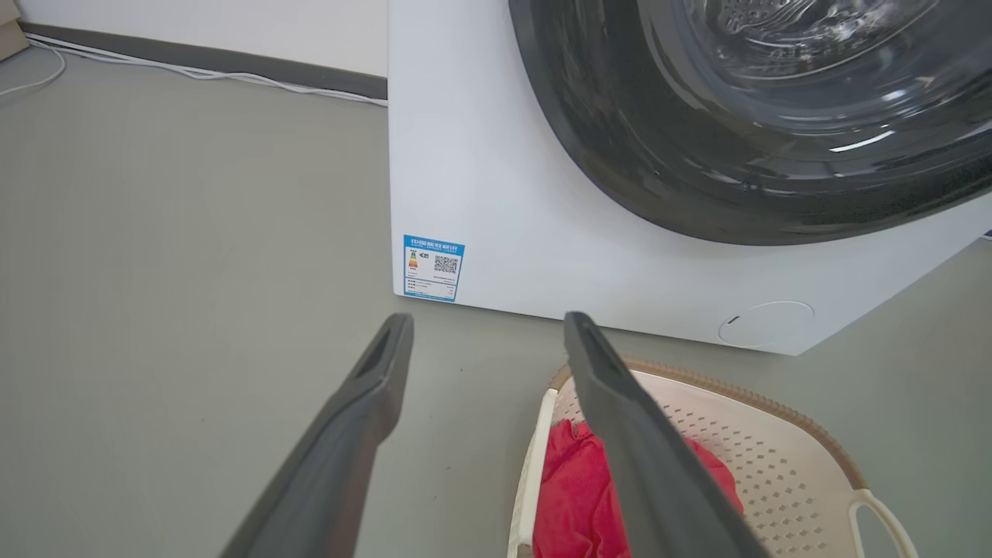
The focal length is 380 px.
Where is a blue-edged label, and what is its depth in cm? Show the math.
Position in the image: (433, 268)
Opposite edges: (404, 264), (459, 274)
Size in pixels = √((459 − 404)² + (274 − 264)²) = 56 px
Physical size ≈ 6.5 cm
Depth = focal length × physical size / size in pixels = 380 × 6.5 / 56 = 44.1 cm
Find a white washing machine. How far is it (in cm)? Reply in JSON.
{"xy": [543, 194], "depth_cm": 33.8}
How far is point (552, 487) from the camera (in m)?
0.360
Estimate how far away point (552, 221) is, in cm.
36.3
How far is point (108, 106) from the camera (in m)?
0.673
